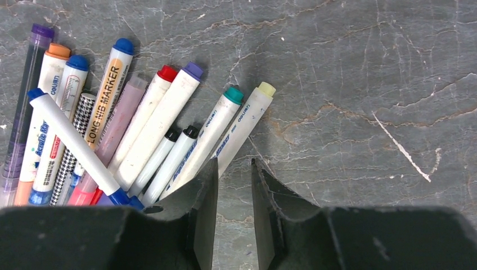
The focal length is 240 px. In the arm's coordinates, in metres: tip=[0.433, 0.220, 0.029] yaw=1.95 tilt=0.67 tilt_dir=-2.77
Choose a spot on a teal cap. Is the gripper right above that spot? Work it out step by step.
Teal cap: at (232, 94)
Spot straight below the gripper: (234, 157)
Gap right in the picture ≈ -0.001 m
Gap up in the picture ≈ 0.041 m
Picture right, in the arm's axes = (cos(yaw), sin(yaw)) = (cos(1.95), sin(1.95)) = (-0.370, 0.929)
Picture up, in the arm's axes = (-sin(yaw), cos(yaw)) = (-0.929, -0.370)
Move = gap right × picture right + gap up × picture up = -0.001 × (-0.370, 0.929) + 0.041 × (-0.929, -0.370) = (-0.038, -0.016) m
New position = tip + move = (0.433, 0.220) + (-0.038, -0.016) = (0.395, 0.204) m
Distance to move = √((-0.038)² + (-0.016)²) = 0.041 m
Lined up (within 0.02 m)? 0.041 ≥ 0.02, so no
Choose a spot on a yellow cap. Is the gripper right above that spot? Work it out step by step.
Yellow cap: at (265, 87)
Spot straight below the gripper: (234, 157)
Gap right in the picture ≈ 0.020 m
Gap up in the picture ≈ 0.045 m
Picture right, in the arm's axes = (cos(yaw), sin(yaw)) = (cos(1.95), sin(1.95)) = (-0.370, 0.929)
Picture up, in the arm's axes = (-sin(yaw), cos(yaw)) = (-0.929, -0.370)
Move = gap right × picture right + gap up × picture up = 0.020 × (-0.370, 0.929) + 0.045 × (-0.929, -0.370) = (-0.049, 0.002) m
New position = tip + move = (0.433, 0.220) + (-0.049, 0.002) = (0.384, 0.222) m
Distance to move = √((-0.049)² + 0.002²) = 0.049 m
Lined up (within 0.02 m)? 0.049 ≥ 0.02, so no
